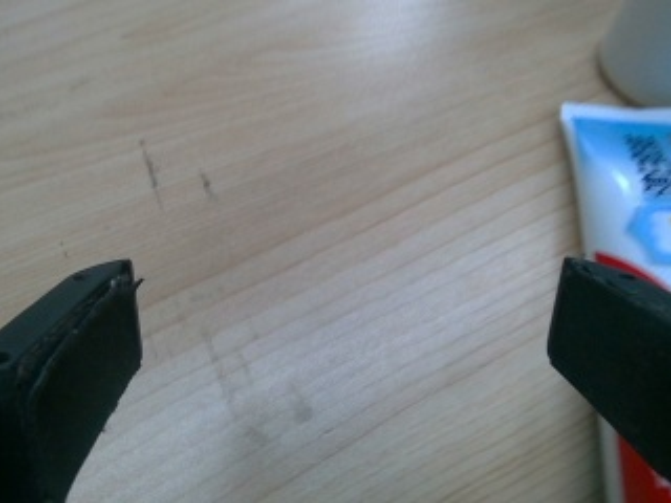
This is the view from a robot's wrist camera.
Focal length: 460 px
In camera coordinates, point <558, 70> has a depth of 22.0 cm.
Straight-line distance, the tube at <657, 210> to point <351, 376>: 11.1 cm.
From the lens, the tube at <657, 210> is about 15.3 cm away.
